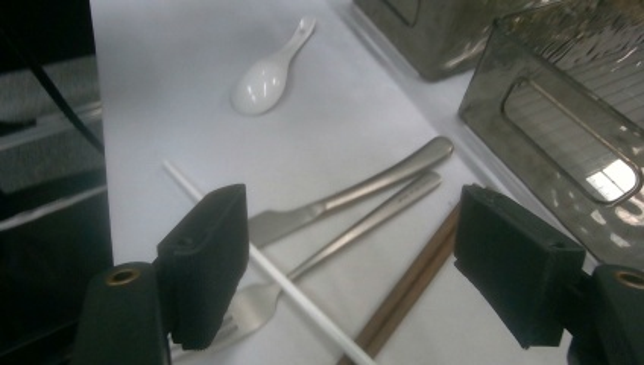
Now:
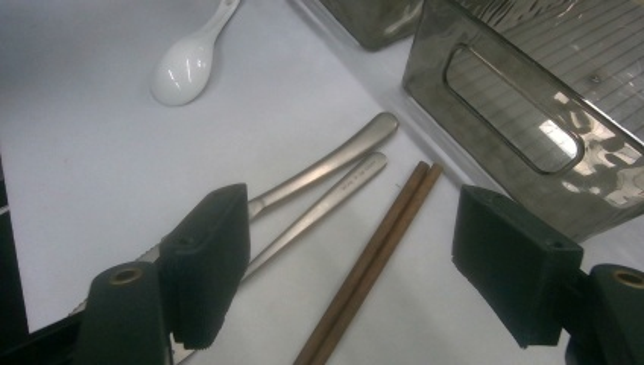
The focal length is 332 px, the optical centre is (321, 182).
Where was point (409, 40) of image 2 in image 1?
[468, 73]
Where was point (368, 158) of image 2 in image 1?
[423, 176]
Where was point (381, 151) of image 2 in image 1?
[437, 171]
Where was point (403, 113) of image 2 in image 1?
[458, 139]
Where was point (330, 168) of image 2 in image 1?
[387, 181]
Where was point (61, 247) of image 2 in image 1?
[147, 225]
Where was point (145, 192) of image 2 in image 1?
[220, 186]
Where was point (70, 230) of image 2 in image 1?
[155, 212]
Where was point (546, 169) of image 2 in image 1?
[602, 199]
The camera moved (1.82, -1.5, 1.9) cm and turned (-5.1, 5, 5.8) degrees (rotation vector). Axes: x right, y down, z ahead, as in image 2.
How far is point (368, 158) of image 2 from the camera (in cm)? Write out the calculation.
In image 1: (423, 176)
Lens distortion: small
With the camera's turn undone = (423, 176) rotated by (5.1, -5, -5.8) degrees = (390, 138)
Shift in x = 390 − 368 = 22 px
Pixels from centre = 390 − 321 = 69 px
Depth = (focal length × move right − pixels from centre × move ahead) / shift = (332 × 1.82 − 69 × 1.9) / 22 = (604.24 − 131.1) / 22 = 473.14 / 22 = 21.5 cm
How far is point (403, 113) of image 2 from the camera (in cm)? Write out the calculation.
In image 1: (458, 139)
Lens distortion: small
With the camera's turn undone = (458, 139) rotated by (5.1, -5, -5.8) degrees = (421, 98)
Shift in x = 421 − 403 = 18 px
Pixels from centre = 421 − 321 = 100 px
Depth = (focal length × move right − pixels from centre × move ahead) / shift = (332 × 1.82 − 100 × 1.9) / 18 = (604.24 − 190) / 18 = 414.24 / 18 = 23.0 cm
